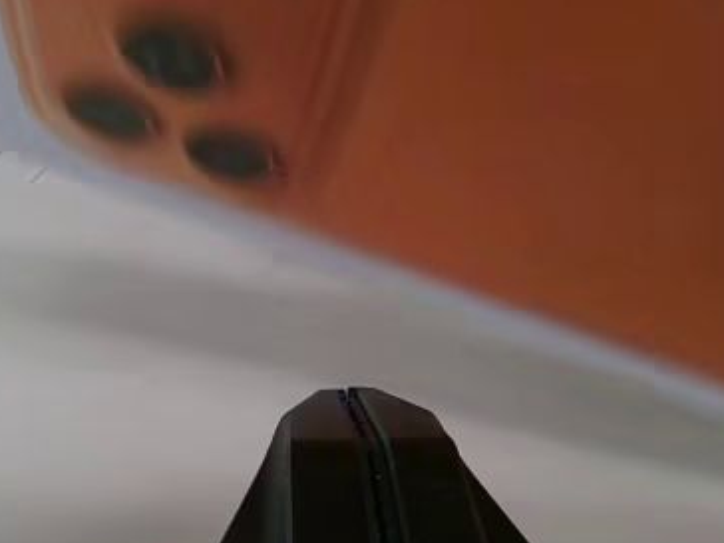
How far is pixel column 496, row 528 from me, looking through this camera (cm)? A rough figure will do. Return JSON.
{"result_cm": 7}

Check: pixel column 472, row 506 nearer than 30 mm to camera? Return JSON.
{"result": false}

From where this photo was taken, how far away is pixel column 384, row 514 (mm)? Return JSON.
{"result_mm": 67}

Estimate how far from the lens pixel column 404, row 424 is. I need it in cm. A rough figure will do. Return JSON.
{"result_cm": 8}

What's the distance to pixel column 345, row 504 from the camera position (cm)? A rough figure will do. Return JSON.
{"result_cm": 7}

